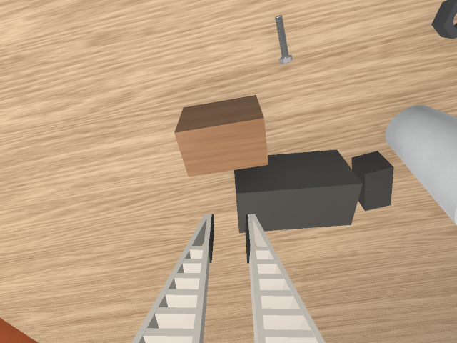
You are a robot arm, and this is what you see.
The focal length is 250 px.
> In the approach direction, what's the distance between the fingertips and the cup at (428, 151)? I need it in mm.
64 mm
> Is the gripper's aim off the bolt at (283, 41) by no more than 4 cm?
no
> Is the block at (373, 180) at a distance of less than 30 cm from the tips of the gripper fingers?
yes
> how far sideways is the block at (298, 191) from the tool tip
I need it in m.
0.06 m to the right
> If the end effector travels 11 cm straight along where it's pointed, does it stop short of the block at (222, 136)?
no
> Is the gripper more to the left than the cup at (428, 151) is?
yes
